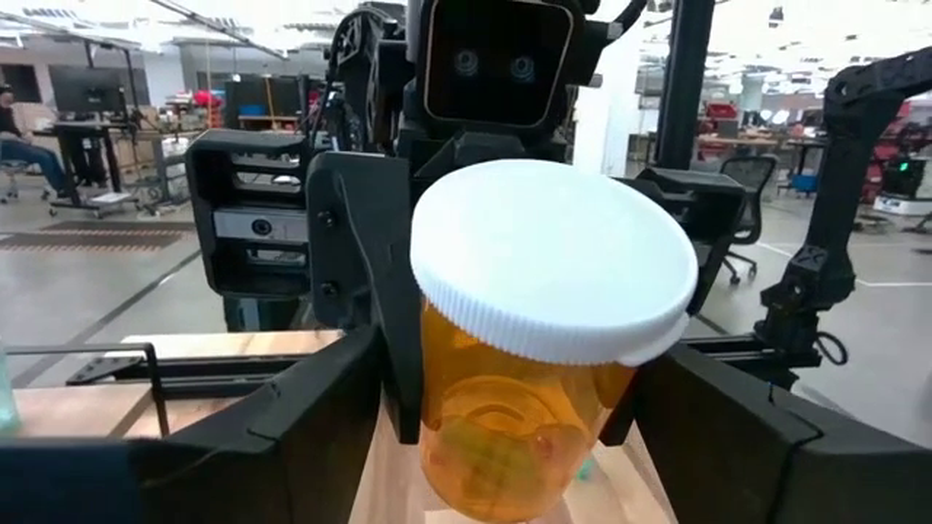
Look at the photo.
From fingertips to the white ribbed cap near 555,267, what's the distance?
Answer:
Straight-line range from the fingertips to the white ribbed cap near 555,267: 4.6 cm.
